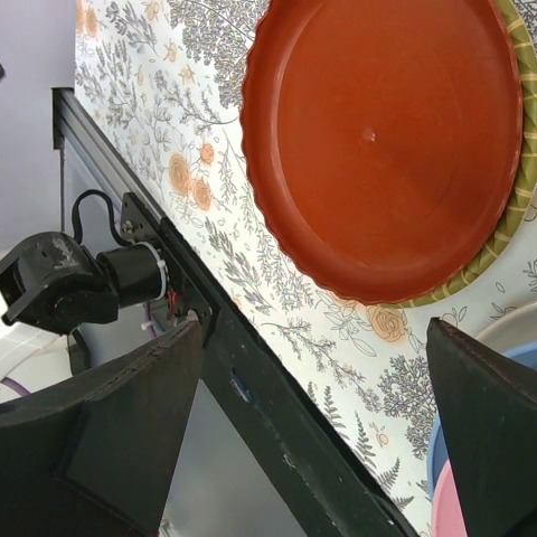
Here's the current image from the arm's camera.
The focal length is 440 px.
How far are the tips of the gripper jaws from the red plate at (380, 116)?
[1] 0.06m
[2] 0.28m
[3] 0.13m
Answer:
3
